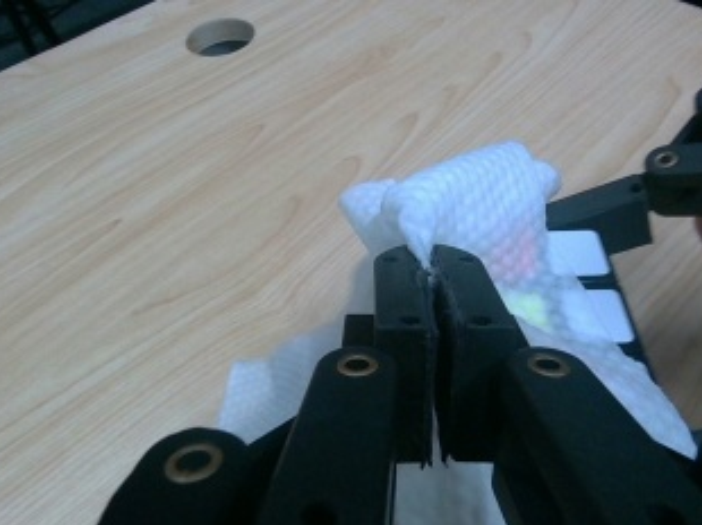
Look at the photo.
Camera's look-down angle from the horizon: 54°
